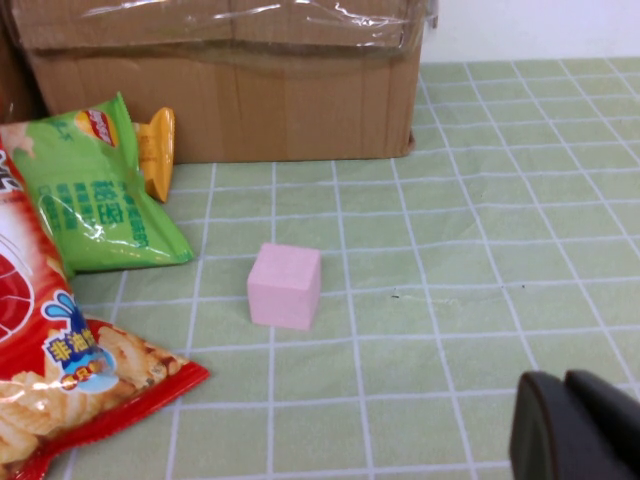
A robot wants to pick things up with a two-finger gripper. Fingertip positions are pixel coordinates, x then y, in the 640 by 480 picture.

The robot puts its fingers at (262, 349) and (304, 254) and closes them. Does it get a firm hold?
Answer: Yes

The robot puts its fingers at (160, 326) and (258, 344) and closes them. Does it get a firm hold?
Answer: No

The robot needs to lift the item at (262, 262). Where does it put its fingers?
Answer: [[239, 290], [332, 304]]

